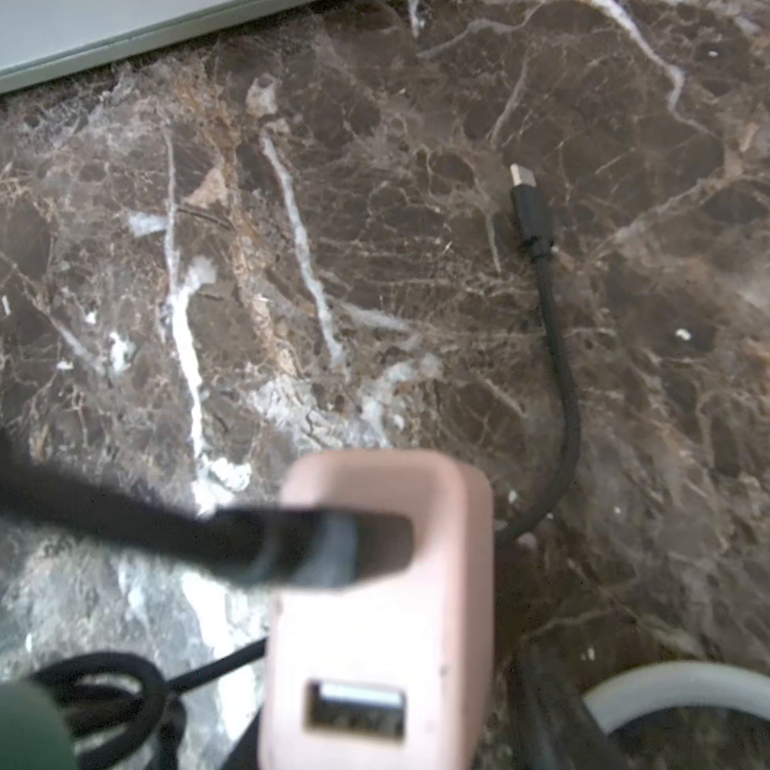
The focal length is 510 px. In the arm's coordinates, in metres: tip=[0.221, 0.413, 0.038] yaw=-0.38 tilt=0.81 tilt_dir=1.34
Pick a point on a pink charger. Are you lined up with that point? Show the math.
Pink charger: pixel (378, 657)
Going straight down, the gripper lands at: (421, 674)
Offset right in the image ~ 0.000 m
Offset up in the image ~ 0.008 m
Image right, in the arm's axes = (cos(yaw), sin(yaw)) = (cos(-0.38), sin(-0.38)) = (0.929, -0.371)
Image up, in the arm's axes = (-sin(yaw), cos(yaw)) = (0.371, 0.929)
Move = offset right * image right + offset up * image up = 0.000 * (0.929, -0.371) + 0.008 * (0.371, 0.929) = (0.003, 0.007) m
Goal = tip + move = (0.221, 0.413) + (0.003, 0.007) = (0.224, 0.420) m
Length of the move = sqrt(0.003**2 + 0.007**2) = 0.008 m
Lined up (within 0.02 m)? 0.008 < 0.02, so yes
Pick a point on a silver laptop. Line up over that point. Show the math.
Silver laptop: pixel (54, 1)
Going straight down, the gripper lands at: (421, 674)
Offset right in the image ~ -0.137 m
Offset up in the image ~ 0.198 m
Image right, in the arm's axes = (cos(yaw), sin(yaw)) = (cos(-0.38), sin(-0.38)) = (0.929, -0.371)
Image up, in the arm's axes = (-sin(yaw), cos(yaw)) = (0.371, 0.929)
Move = offset right * image right + offset up * image up = -0.137 * (0.929, -0.371) + 0.198 * (0.371, 0.929) = (-0.054, 0.235) m
Goal = tip + move = (0.221, 0.413) + (-0.054, 0.235) = (0.167, 0.648) m
Length of the move = sqrt((-0.054)**2 + 0.235**2) = 0.241 m
Lined up before the move (within 0.02 m)? 0.241 >= 0.02, so no
